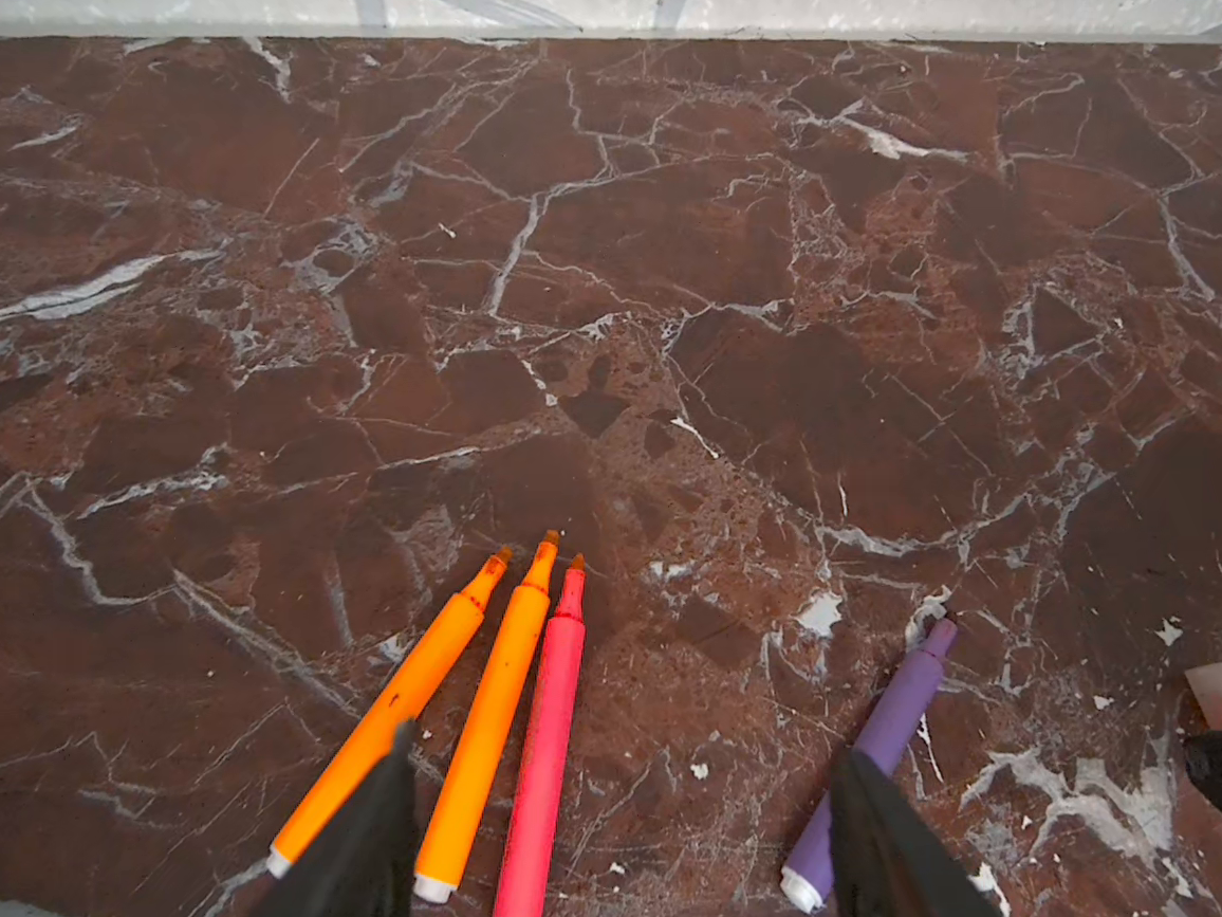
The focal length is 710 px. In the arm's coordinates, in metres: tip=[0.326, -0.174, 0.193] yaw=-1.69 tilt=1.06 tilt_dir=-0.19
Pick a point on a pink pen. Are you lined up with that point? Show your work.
Pink pen: pixel (525, 865)
Going straight down, the gripper lands at: (556, 863)
Error right in the picture ≈ -0.010 m
Error up in the picture ≈ -0.001 m
Picture right, in the arm's axes = (cos(yaw), sin(yaw)) = (cos(-1.69), sin(-1.69)) = (-0.119, -0.993)
Picture up, in the arm's axes = (-sin(yaw), cos(yaw)) = (0.993, -0.119)
Move = error right * picture right + error up * picture up = -0.010 * (-0.119, -0.993) + (-0.001) * (0.993, -0.119) = (0.000, 0.010) m
Target = tip + move = (0.326, -0.174) + (0.000, 0.010) = (0.326, -0.164) m
Distance to move = sqrt(0.000^2 + 0.010^2) = 0.010 m
Lined up (within 0.02 m)? 0.010 < 0.02, so yes
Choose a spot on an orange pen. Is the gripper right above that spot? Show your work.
Orange pen: pixel (420, 672)
Going straight down, the gripper lands at: (556, 863)
Error right in the picture ≈ -0.051 m
Error up in the picture ≈ 0.055 m
Picture right, in the arm's axes = (cos(yaw), sin(yaw)) = (cos(-1.69), sin(-1.69)) = (-0.119, -0.993)
Picture up, in the arm's axes = (-sin(yaw), cos(yaw)) = (0.993, -0.119)
Move = error right * picture right + error up * picture up = -0.051 * (-0.119, -0.993) + 0.055 * (0.993, -0.119) = (0.061, 0.044) m
Target = tip + move = (0.326, -0.174) + (0.061, 0.044) = (0.387, -0.130) m
Distance to move = sqrt(0.061^2 + 0.044^2) = 0.075 m
Lined up (within 0.02 m)? 0.075 >= 0.02, so no
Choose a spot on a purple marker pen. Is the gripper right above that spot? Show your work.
Purple marker pen: pixel (899, 712)
Going straight down, the gripper lands at: (556, 863)
Error right in the picture ≈ 0.129 m
Error up in the picture ≈ 0.045 m
Picture right, in the arm's axes = (cos(yaw), sin(yaw)) = (cos(-1.69), sin(-1.69)) = (-0.119, -0.993)
Picture up, in the arm's axes = (-sin(yaw), cos(yaw)) = (0.993, -0.119)
Move = error right * picture right + error up * picture up = 0.129 * (-0.119, -0.993) + 0.045 * (0.993, -0.119) = (0.029, -0.133) m
Target = tip + move = (0.326, -0.174) + (0.029, -0.133) = (0.355, -0.307) m
Distance to move = sqrt(0.029^2 + (-0.133)^2) = 0.136 m
Lined up (within 0.02 m)? 0.136 >= 0.02, so no
